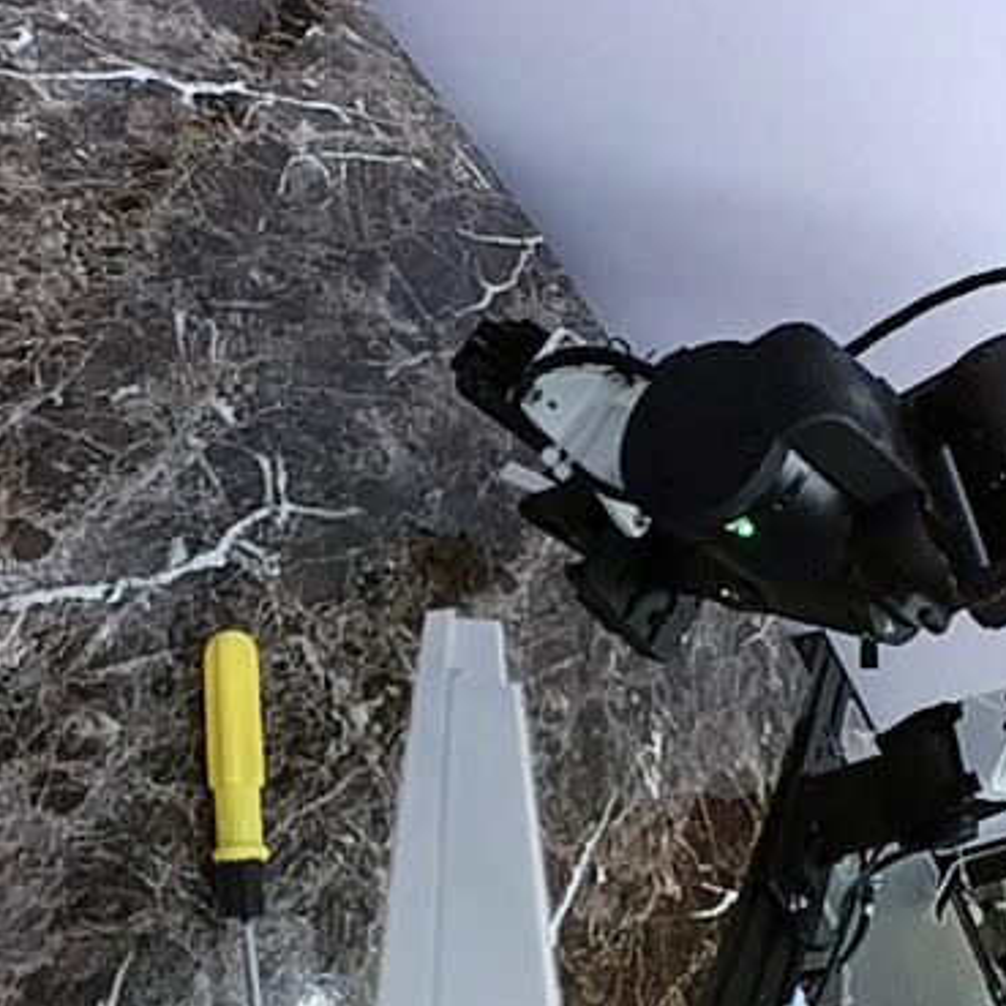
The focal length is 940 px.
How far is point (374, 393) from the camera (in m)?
0.45
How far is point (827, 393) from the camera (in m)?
0.23
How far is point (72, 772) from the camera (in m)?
0.27
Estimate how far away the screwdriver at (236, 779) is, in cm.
32.1
